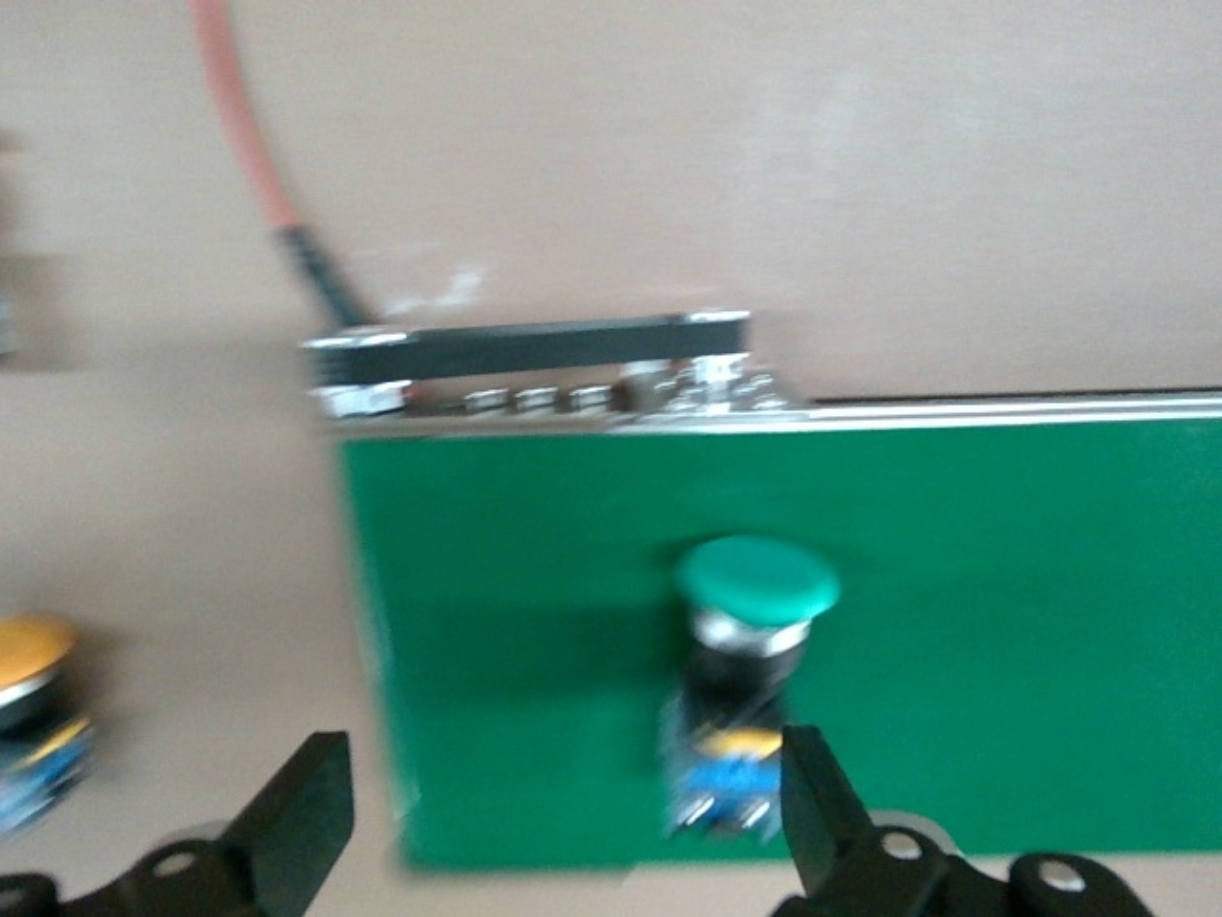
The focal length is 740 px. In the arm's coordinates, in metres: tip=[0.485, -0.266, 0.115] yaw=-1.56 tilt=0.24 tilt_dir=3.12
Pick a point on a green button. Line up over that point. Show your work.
Green button: at (766, 581)
Spot straight below the gripper: (582, 620)
Offset right in the picture ≈ 0.051 m
Offset up in the picture ≈ 0.017 m
Picture right, in the arm's axes = (cos(yaw), sin(yaw)) = (cos(-1.56), sin(-1.56)) = (0.011, -1.000)
Picture up, in the arm's axes = (-sin(yaw), cos(yaw)) = (1.000, 0.011)
Move = offset right · picture right + offset up · picture up = 0.051 · (0.011, -1.000) + 0.017 · (1.000, 0.011) = (0.018, -0.051) m
Goal = tip + move = (0.485, -0.266) + (0.018, -0.051) = (0.503, -0.317) m
Length of the move = √(0.018² + (-0.051)²) = 0.054 m
Lined up before the move (within 0.02 m)? 0.054 ≥ 0.02, so no
